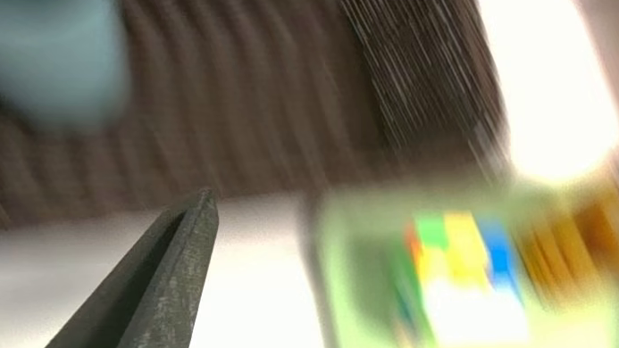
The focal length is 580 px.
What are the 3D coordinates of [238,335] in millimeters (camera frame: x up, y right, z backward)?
(-91, -39, -326)

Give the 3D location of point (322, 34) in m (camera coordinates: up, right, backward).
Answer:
(0.095, 0.011, -0.404)

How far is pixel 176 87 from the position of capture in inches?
14.64

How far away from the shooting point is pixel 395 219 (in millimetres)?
368

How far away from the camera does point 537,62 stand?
0.439m

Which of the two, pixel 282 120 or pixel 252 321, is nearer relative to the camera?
pixel 252 321

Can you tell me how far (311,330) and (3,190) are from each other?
0.183 meters

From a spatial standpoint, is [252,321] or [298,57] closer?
[252,321]

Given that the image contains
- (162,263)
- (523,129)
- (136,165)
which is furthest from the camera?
(523,129)

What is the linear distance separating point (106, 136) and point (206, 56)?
8.1cm

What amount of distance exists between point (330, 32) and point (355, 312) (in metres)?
0.192

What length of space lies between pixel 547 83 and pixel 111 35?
307 mm

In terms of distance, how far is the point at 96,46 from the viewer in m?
0.317

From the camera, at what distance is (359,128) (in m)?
0.380

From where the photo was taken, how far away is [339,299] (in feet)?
1.119

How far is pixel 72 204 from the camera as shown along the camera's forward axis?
245mm

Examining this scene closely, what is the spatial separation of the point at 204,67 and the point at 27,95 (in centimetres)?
10.4

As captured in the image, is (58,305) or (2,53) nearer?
(2,53)

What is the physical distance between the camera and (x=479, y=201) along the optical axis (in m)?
0.382

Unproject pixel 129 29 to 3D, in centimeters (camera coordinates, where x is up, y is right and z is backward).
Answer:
(8.8, -11.0, -38.0)

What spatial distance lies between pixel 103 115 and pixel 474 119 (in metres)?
0.213

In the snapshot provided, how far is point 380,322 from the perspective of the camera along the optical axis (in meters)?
0.340

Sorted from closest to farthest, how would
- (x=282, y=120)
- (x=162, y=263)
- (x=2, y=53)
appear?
1. (x=162, y=263)
2. (x=2, y=53)
3. (x=282, y=120)
